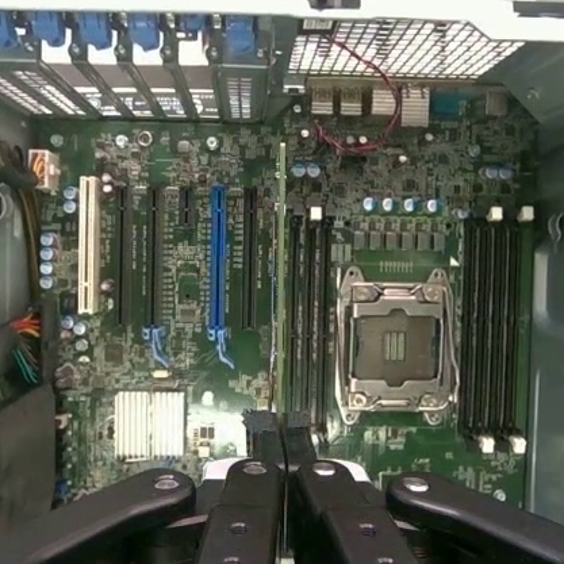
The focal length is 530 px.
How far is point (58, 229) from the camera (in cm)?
34.1
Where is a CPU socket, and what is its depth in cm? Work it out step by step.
Position in the image: (396, 364)
Endpoints: (396, 283), (396, 410)
Apparent size = 410 - 283 = 127 px
True size ≈ 8.3 cm
Depth = focal length × true size / apparent size = 530 × 8.3 / 127 = 34.6 cm
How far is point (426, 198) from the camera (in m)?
0.346
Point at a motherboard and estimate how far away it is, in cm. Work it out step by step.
Position in the image: (234, 269)
Endpoints: (46, 293), (529, 297)
Apparent size = √((529 - 46)² + (297 - 293)²) = 483 px
True size ≈ 31.5 cm
Depth = focal length × true size / apparent size = 530 × 31.5 / 483 = 34.6 cm
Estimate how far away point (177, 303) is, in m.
0.345
